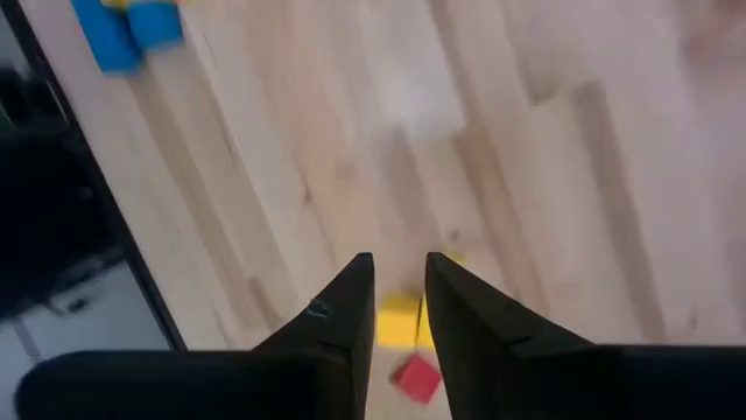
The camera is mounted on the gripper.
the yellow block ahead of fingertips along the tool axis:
0.138 m
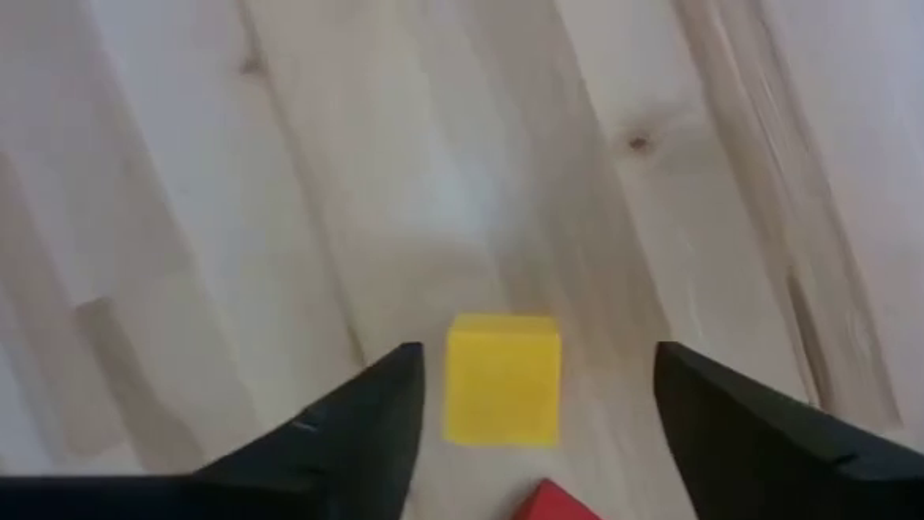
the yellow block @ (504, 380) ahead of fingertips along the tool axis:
0.018 m
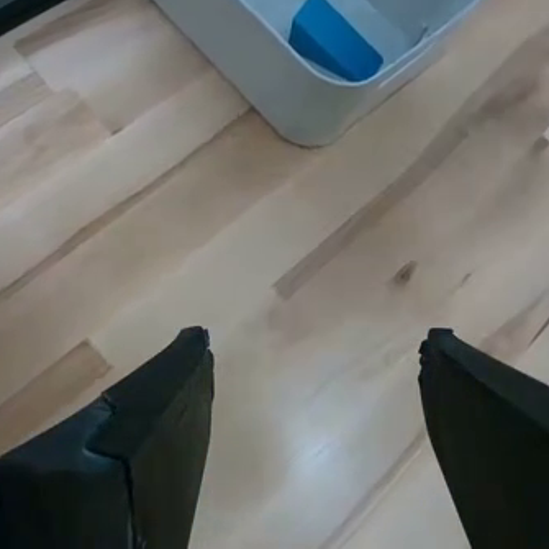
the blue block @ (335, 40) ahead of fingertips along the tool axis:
0.272 m
